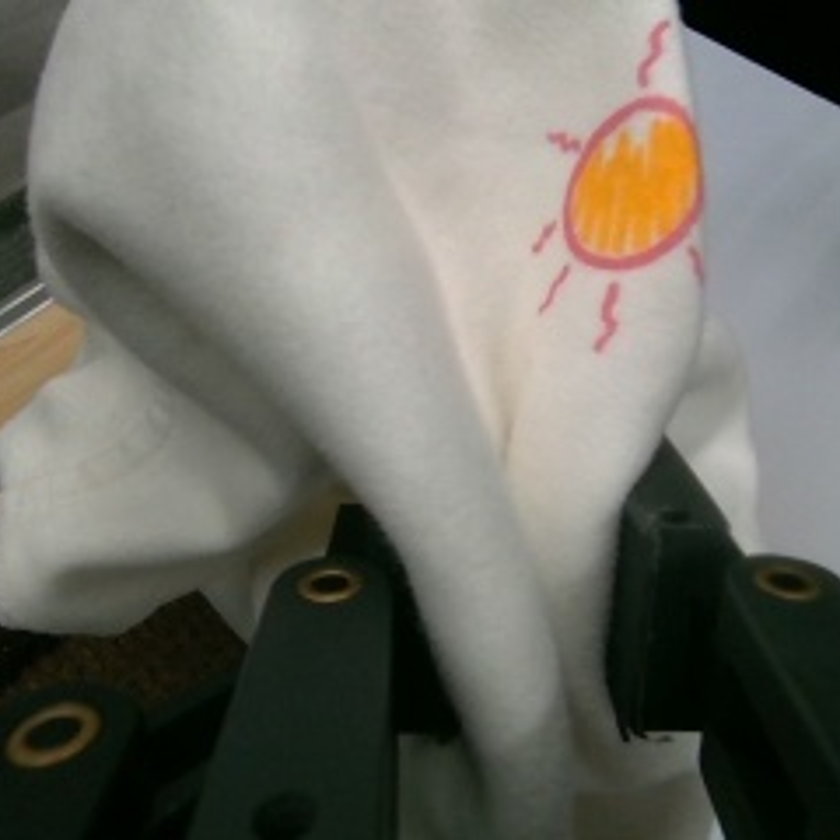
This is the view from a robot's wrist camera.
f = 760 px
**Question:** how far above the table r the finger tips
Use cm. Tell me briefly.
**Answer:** To bring its tips level with the table, the hand must descend 31.4 centimeters.

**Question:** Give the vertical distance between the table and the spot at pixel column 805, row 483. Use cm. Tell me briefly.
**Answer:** Measured up from the table, the spot at pixel column 805, row 483 is at 0.0 centimeters.

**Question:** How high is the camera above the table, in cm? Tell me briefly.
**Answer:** The lens's height over the table is 41.6 centimeters.

